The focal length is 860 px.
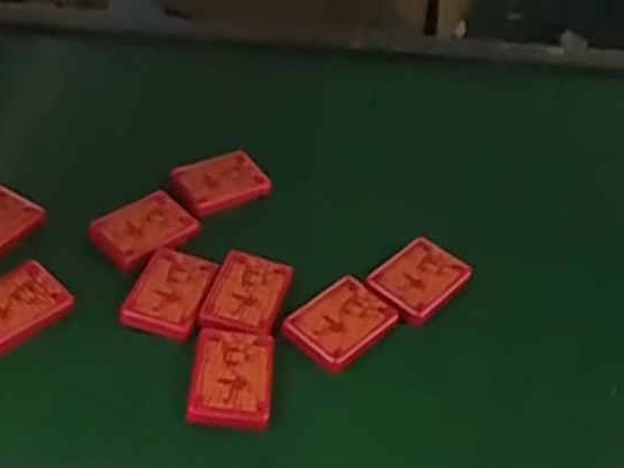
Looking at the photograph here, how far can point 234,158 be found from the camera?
0.803 meters

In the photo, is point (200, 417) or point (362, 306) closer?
point (200, 417)

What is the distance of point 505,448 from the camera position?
835 mm

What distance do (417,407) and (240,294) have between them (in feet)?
0.720

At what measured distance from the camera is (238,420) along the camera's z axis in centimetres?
58.9

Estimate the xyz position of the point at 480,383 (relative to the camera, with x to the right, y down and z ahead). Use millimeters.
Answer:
(148, 132, 760)

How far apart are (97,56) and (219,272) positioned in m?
0.318

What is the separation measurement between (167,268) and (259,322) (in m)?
0.088

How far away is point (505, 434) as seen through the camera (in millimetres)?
821

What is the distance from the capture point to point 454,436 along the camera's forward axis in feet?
2.677

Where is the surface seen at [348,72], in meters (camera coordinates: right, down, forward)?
(0.031, -0.139, 0.740)

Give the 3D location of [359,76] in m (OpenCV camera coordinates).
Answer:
(0.040, -0.134, 0.730)

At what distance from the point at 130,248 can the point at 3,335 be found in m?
0.126

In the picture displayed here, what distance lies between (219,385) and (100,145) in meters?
0.426

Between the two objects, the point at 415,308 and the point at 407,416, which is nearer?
the point at 415,308

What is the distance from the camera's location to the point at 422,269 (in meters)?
0.704

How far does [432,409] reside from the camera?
78.4cm

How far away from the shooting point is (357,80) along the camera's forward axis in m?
0.729

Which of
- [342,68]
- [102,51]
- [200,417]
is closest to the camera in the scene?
[200,417]

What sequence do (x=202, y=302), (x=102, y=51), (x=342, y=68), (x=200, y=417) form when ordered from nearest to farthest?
(x=200, y=417) → (x=202, y=302) → (x=342, y=68) → (x=102, y=51)

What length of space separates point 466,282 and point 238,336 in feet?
0.649

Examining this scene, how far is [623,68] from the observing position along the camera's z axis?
3.445 ft

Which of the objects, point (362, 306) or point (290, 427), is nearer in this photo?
point (362, 306)
